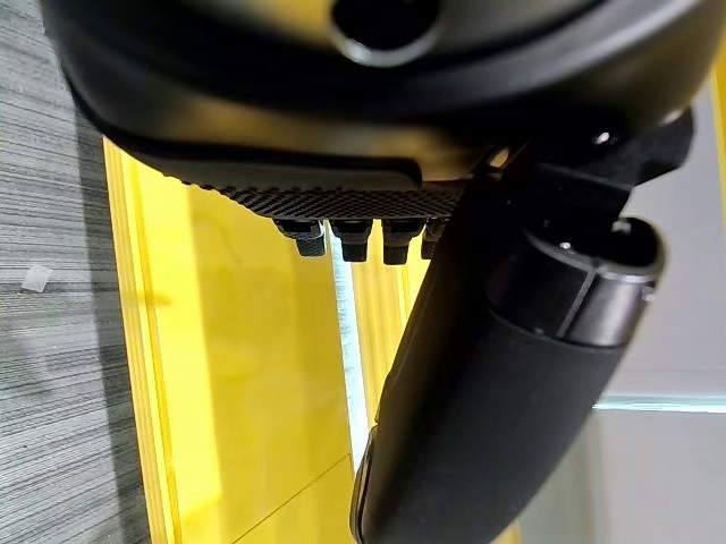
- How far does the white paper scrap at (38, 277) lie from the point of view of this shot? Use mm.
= 533
